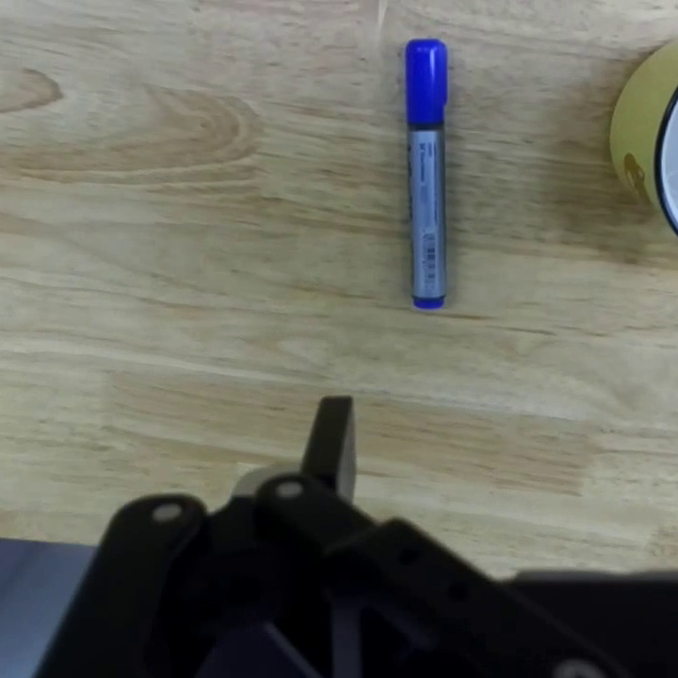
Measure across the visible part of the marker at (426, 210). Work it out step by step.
Physical size ≈ 12.7 cm
Edges: (426, 39), (426, 309)
Size in the image = 309 − 39 = 270 px
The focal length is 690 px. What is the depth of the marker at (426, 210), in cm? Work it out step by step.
Distance = focal length × physical size / size in the image = 690 × 12.7 / 270 = 32.5 cm
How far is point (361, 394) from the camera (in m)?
0.392
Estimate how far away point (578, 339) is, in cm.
38.2
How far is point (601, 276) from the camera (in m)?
0.369
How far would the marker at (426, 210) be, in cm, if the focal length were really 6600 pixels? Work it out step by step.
Distance = focal length × physical size / size in the image = 6600 × 12.7 / 270 = 310.4 cm
